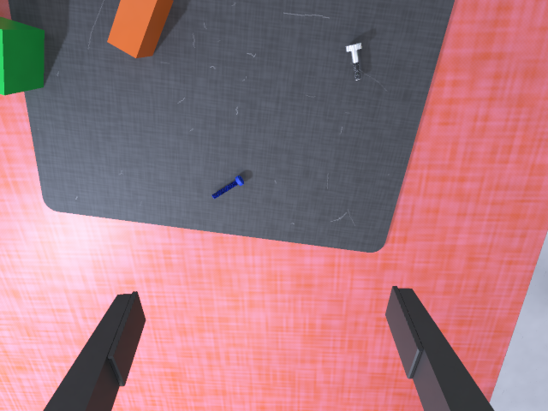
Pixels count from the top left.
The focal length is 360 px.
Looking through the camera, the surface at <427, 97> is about 30.4 centimetres away.
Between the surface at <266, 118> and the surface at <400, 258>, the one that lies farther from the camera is the surface at <400, 258>.
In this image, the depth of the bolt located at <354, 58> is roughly 28.5 centimetres.
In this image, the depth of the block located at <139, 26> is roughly 26.1 centimetres.
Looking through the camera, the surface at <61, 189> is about 35.9 centimetres away.
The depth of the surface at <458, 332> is 40.8 centimetres.
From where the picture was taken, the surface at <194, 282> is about 40.1 centimetres away.
